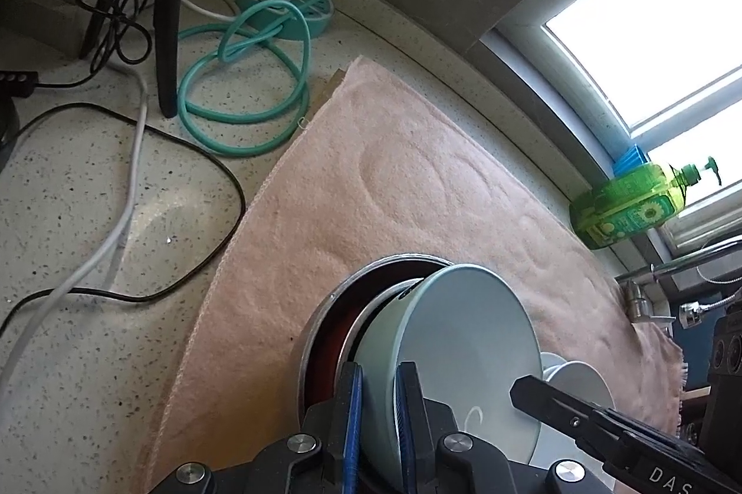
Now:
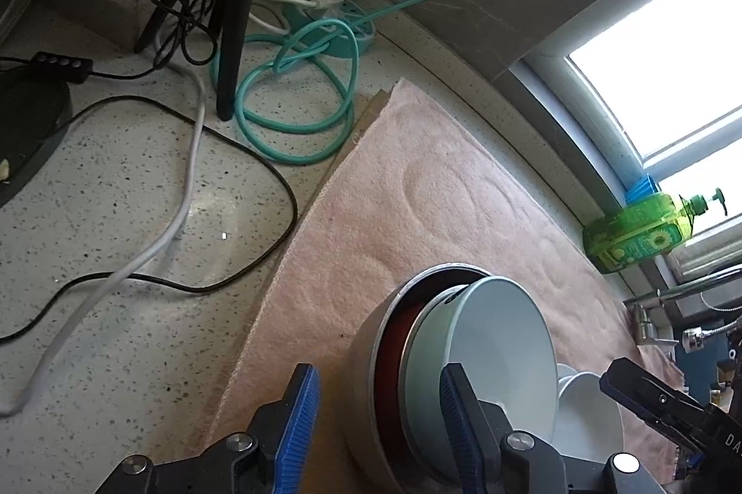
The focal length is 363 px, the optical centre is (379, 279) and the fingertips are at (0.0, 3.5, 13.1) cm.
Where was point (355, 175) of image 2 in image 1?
[303, 163]
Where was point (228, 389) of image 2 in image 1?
[169, 405]
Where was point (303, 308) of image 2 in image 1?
[246, 313]
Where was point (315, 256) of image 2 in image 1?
[258, 255]
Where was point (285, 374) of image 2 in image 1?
[230, 384]
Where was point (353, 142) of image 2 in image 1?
[301, 127]
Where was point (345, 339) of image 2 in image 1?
[296, 343]
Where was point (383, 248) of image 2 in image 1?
[336, 240]
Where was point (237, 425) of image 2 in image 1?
[183, 442]
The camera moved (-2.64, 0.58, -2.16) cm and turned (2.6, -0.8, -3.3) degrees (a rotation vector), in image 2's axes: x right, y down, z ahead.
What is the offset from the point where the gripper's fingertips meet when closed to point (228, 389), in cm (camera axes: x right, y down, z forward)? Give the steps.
In image 1: (169, 405)
Lens distortion: too large to triangulate
Depth ≈ 16.8 cm
Right of the camera ≈ -7.7 cm
Down from the camera ≈ 5.7 cm
Offset = (right, down, depth) - fingertips = (-7.7, 5.7, 16.8) - (0.0, 3.5, 13.1) = (-7.7, 2.2, 3.7) cm
Would closing now pinch that exact spot? no
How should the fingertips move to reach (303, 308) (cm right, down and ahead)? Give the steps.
In image 1: (246, 313)
Lens distortion: too large to triangulate
Depth ≈ 21.1 cm
Right of the camera = (x - centre x) * depth / focal length = (303 - 379) * 21.1 / 363 = -4.4 cm
Down from the camera = (y - centre y) * depth / focal length = (308 - 279) * 21.1 / 363 = 1.7 cm
Offset = (right, down, depth) - fingertips = (-4.4, 1.7, 21.1) - (0.0, 3.5, 13.1) = (-4.4, -1.8, 8.0) cm
Would closing now pinch that exact spot? no
